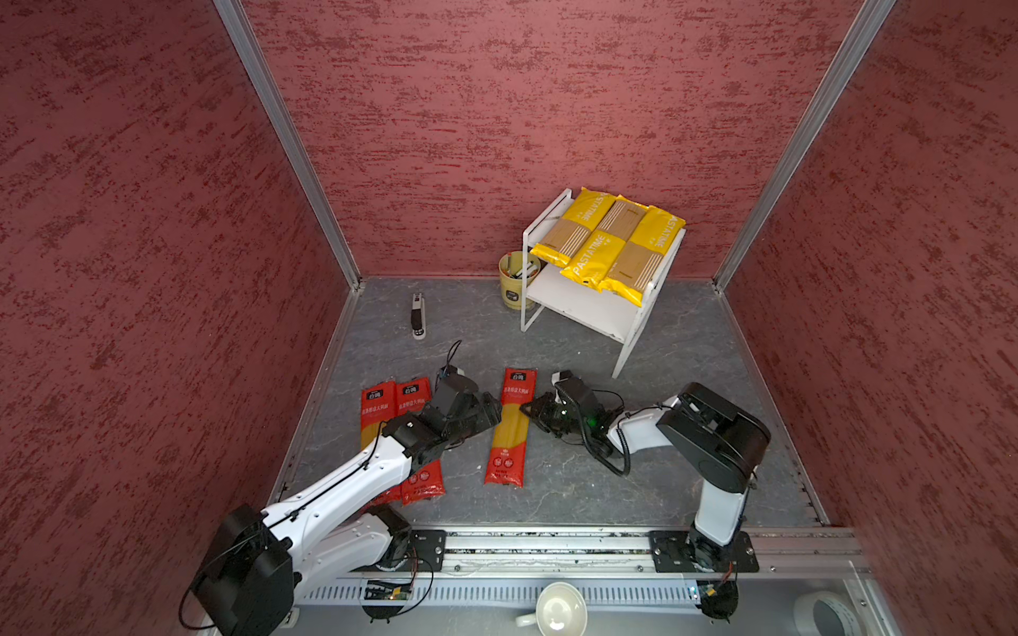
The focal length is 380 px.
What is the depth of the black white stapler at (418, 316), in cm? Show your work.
Opposite edges: (418, 291), (418, 340)
Real size ≈ 14.9 cm
Apparent size = 340 - 291 = 49 px
Distance from the camera = focal length · real size / apparent size = 380 · 14.9 / 49 = 115.6 cm
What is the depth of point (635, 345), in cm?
107.4
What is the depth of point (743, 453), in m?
0.494
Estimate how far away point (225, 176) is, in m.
0.725
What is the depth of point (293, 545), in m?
0.418
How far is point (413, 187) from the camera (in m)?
1.011
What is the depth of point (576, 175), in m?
0.980
